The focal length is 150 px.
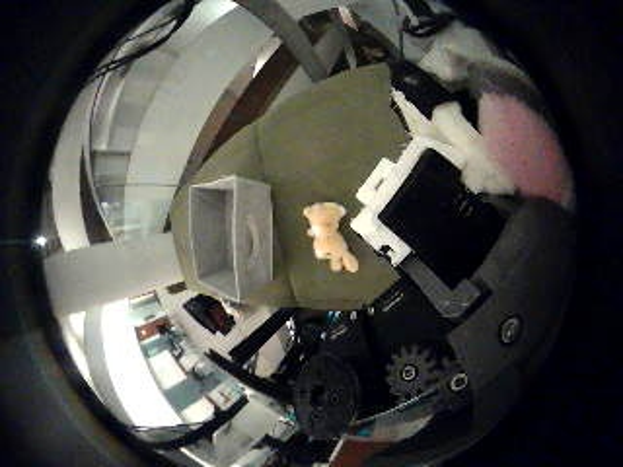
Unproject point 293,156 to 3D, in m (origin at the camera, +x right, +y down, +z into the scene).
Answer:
(-0.052, -0.223, 0.413)

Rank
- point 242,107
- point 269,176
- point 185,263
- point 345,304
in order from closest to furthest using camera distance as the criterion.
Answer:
point 345,304, point 269,176, point 185,263, point 242,107

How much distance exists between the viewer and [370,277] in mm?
362

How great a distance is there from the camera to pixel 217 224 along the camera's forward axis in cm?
50.7

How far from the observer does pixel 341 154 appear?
0.355 metres

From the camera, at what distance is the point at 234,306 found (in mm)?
1429

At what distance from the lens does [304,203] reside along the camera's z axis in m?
0.415

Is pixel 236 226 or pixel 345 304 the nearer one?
pixel 236 226

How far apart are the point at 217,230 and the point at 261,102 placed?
4.768 metres

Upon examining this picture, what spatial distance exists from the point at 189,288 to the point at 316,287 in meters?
1.142

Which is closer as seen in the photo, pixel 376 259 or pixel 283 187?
pixel 376 259

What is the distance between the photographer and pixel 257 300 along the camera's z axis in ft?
1.842

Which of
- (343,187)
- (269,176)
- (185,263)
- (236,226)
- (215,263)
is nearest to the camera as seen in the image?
(236,226)

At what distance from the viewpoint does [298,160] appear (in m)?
0.407

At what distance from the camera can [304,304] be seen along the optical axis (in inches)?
18.36

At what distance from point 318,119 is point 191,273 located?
1.170 m

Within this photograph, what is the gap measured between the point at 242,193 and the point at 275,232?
0.597 ft

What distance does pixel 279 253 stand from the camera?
481mm

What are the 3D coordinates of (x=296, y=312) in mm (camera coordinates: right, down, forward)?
(-61, 380, 618)

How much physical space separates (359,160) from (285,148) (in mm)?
233

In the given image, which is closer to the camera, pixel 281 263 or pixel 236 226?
pixel 236 226

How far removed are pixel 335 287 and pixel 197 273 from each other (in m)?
0.481

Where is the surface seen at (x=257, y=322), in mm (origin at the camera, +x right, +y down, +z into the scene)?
(-541, 958, 1314)
